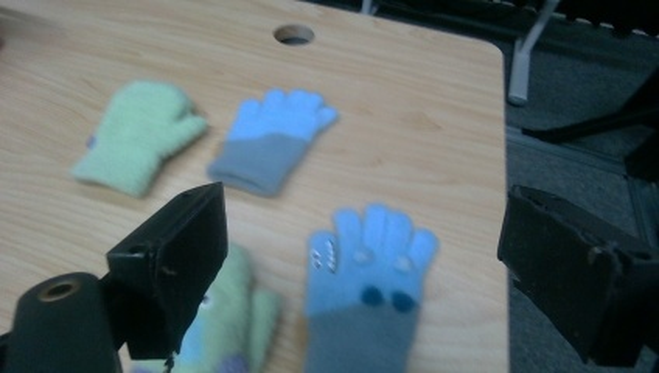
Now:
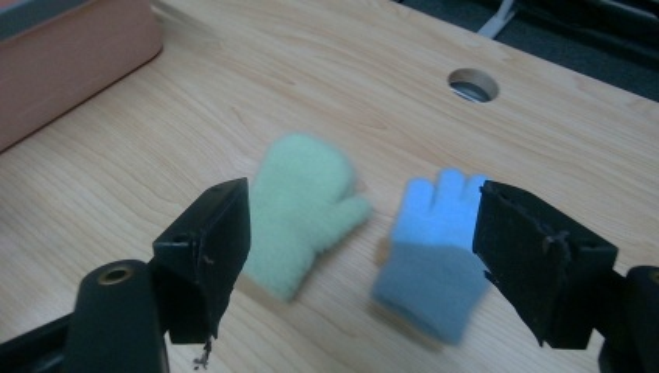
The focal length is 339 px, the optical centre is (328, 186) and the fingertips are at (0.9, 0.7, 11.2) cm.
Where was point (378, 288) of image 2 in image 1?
[212, 167]
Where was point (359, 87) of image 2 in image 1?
[199, 49]
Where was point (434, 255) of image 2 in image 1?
[257, 141]
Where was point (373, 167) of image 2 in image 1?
[212, 100]
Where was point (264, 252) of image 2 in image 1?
[115, 163]
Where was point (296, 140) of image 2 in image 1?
[137, 86]
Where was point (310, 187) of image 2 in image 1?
[152, 114]
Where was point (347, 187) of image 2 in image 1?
[184, 108]
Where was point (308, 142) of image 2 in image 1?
[148, 85]
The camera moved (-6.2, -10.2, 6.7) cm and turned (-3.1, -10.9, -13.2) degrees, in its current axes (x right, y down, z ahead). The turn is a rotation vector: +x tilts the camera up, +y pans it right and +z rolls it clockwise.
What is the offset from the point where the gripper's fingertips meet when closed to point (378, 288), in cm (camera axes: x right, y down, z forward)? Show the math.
Same point in image 1: (212, 167)
Lens distortion: small
With the camera's turn undone = (212, 167) rotated by (3.1, 10.9, 13.2) degrees = (288, 132)
Shift in y = 132 - 288 = -156 px
Pixels from centre = 132 - 186 = -54 px
Depth = (focal length · move down - pixels from centre · move ahead) / shift = (339 · (-10.2) - (-54) · 6.7) / (-156) = (-3457.8 - (-361.8)) / (-156) = -3096 / (-156) = 19.8 cm
Right of the camera = (x - centre x) · depth / focal length = (378 - 328) · 19.8 / 339 = 2.9 cm
Down from the camera = (y - centre y) · depth / focal length = (288 - 186) · 19.8 / 339 = 6.0 cm
From the fingertips = (right, down, depth) - fingertips = (2.9, 6.0, 19.8) - (0.9, 0.7, 11.2) = (2.0, 5.3, 8.6) cm
Between the fingers? no
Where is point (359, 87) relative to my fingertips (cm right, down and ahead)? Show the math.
Same point in image 1: (199, 49)
Lens distortion: small
With the camera's turn undone = (199, 49) rotated by (3.1, 10.9, 13.2) degrees = (301, 15)
Shift in y = 15 - 87 = -72 px
Pixels from centre = 15 - 186 = -171 px
Depth = (focal length · move down - pixels from centre · move ahead) / shift = (339 · (-10.2) - (-171) · 6.7) / (-72) = (-3457.8 - (-1145.7)) / (-72) = -2312.1 / (-72) = 32.1 cm
Right of the camera = (x - centre x) · depth / focal length = (359 - 328) · 32.1 / 339 = 2.9 cm
Down from the camera = (y - centre y) · depth / focal length = (87 - 186) · 32.1 / 339 = -9.4 cm
From the fingertips = (right, down, depth) - fingertips = (2.9, -9.4, 32.1) - (0.9, 0.7, 11.2) = (2.0, -10.1, 20.9) cm
Between the fingers? no
